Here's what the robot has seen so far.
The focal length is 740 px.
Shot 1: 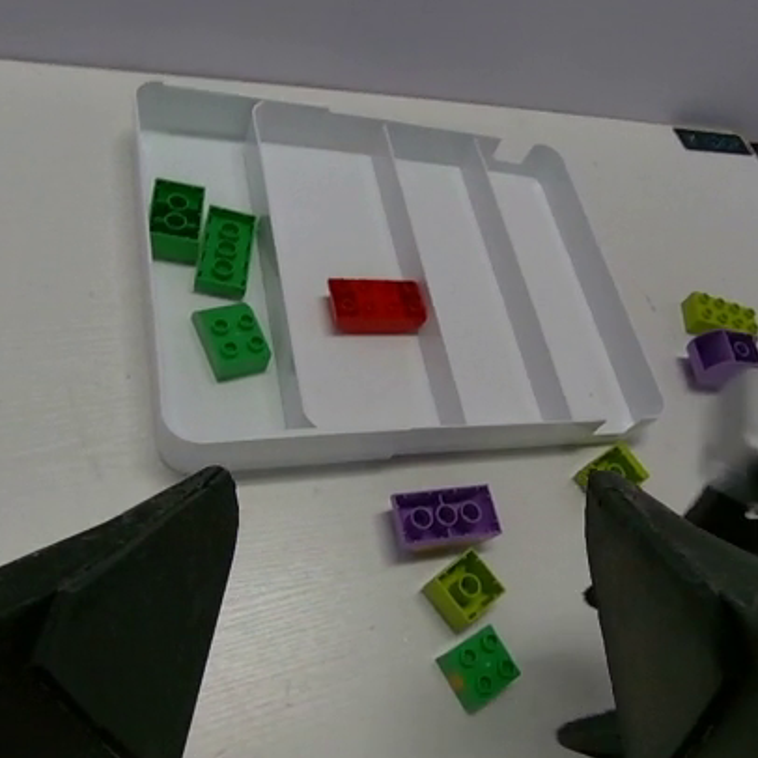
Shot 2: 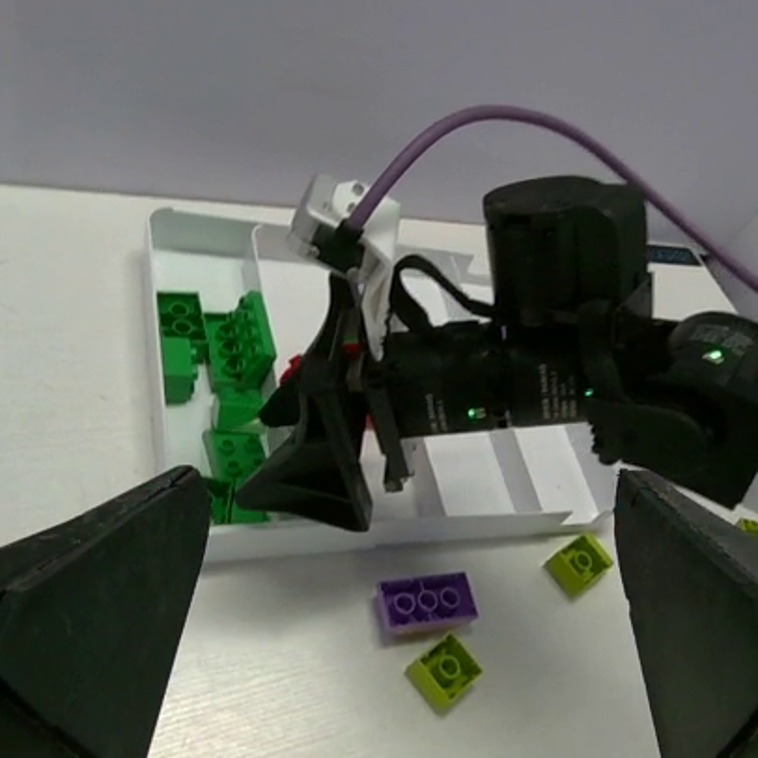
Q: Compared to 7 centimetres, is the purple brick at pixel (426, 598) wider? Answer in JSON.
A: {"estimate": false}
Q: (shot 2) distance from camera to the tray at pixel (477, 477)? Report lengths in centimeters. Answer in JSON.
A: {"estimate_cm": 56.2}
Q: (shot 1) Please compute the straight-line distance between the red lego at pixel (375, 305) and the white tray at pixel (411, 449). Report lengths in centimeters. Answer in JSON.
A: {"estimate_cm": 10.1}
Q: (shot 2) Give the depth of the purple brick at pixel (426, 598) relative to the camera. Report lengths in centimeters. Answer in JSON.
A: {"estimate_cm": 46.9}
